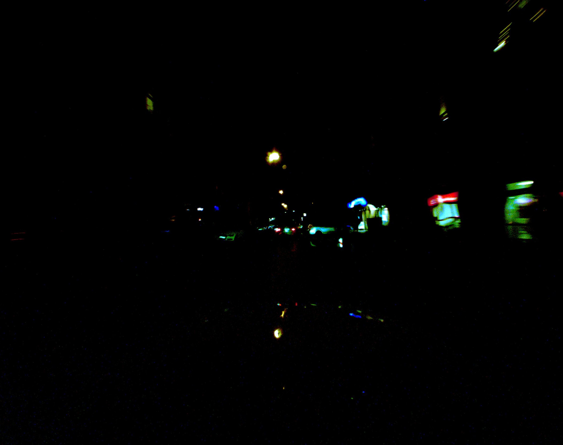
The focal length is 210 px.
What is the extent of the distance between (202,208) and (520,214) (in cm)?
2262

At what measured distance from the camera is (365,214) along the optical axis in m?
26.8

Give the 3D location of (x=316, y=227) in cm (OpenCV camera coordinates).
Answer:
(321, 62, 2172)

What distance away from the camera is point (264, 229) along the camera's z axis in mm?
41181

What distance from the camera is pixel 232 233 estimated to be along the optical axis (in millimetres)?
17862

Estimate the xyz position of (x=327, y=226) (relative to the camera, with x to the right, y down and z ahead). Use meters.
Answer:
(4.31, 0.52, 21.66)

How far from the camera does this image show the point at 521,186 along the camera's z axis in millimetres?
9735

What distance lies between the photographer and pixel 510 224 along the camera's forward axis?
10197 mm

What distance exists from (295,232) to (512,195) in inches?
587

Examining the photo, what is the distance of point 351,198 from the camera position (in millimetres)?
41838

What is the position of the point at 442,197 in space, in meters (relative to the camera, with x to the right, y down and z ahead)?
(10.84, -1.64, 14.50)

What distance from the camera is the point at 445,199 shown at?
14308 millimetres

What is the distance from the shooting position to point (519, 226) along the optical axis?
10.5 m

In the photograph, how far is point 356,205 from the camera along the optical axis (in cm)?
3265
